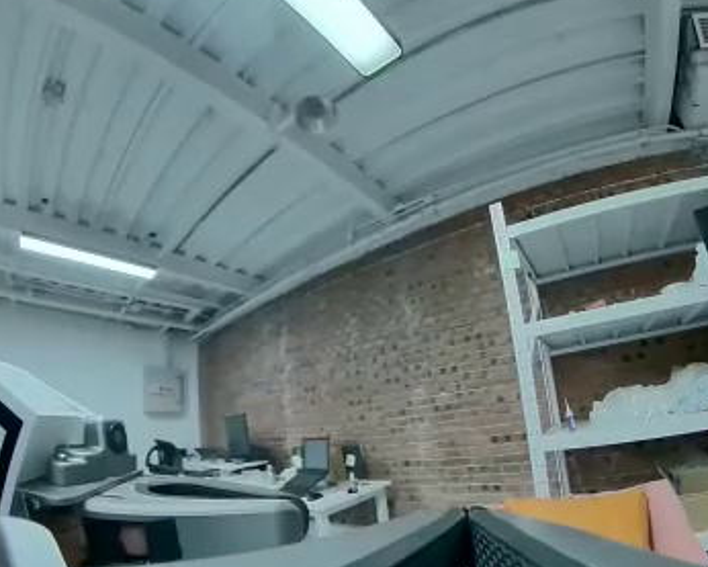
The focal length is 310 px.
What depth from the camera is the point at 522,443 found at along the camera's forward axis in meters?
1.358

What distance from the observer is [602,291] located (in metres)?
1.300

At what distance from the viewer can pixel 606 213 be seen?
928mm

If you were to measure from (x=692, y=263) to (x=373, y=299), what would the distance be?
2.124m

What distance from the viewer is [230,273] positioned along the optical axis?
3582 mm

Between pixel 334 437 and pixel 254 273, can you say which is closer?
pixel 334 437

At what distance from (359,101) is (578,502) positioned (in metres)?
2.169

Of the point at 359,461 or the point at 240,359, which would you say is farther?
the point at 240,359

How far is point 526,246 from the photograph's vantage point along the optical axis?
48.34 inches

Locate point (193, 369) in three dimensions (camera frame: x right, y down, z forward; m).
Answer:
(-2.323, 1.096, 4.394)

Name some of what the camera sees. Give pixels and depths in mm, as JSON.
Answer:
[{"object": "pillow", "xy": [590, 520], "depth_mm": 447}]

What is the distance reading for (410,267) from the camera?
2.268 metres

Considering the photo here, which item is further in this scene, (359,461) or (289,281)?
(289,281)

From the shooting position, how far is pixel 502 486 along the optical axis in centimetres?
135.3

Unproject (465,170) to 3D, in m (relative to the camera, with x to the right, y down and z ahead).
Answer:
(0.765, -0.859, 2.194)

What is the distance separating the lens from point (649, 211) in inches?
34.02

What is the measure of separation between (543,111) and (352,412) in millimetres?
2470

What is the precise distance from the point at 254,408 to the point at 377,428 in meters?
1.652
